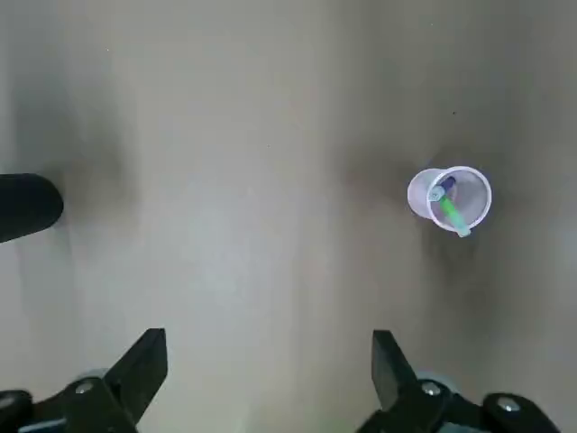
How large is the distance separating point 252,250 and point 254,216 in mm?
57

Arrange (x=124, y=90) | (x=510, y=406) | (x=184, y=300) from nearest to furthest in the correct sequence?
(x=510, y=406), (x=124, y=90), (x=184, y=300)

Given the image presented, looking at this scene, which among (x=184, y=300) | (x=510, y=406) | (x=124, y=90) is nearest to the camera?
(x=510, y=406)

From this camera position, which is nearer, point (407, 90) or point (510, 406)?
point (510, 406)

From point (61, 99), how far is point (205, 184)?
26.1cm

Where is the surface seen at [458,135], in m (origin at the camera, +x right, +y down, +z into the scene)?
(0.272, -0.138, 0.561)

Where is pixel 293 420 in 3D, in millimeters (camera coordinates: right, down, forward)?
(6, 368, 642)

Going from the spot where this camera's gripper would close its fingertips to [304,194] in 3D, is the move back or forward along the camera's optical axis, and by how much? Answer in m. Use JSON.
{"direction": "forward", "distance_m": 0.420}

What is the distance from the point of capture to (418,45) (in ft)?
1.76

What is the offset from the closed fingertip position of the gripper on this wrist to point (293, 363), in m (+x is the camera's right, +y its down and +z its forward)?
(0.014, 0.204, 0.468)

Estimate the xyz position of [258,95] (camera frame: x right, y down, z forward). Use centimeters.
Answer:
(-5.0, -19.9, 55.0)

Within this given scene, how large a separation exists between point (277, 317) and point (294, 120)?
0.33 meters

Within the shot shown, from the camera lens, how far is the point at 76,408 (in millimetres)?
88

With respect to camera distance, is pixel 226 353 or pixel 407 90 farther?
pixel 226 353

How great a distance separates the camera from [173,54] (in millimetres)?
539

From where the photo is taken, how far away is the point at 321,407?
63.8 cm

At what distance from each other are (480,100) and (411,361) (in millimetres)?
456

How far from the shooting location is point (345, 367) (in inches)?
24.61

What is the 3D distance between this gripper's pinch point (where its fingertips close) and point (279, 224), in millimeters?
430

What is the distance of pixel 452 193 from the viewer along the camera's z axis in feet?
1.78

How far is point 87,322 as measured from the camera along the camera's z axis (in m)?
0.61

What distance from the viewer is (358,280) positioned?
599mm

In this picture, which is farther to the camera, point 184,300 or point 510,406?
point 184,300

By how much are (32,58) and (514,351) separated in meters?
0.94

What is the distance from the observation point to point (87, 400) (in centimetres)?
9.1

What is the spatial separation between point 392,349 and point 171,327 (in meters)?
0.57

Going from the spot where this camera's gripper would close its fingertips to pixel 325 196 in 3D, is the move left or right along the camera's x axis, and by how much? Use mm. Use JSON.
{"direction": "right", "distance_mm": 66}
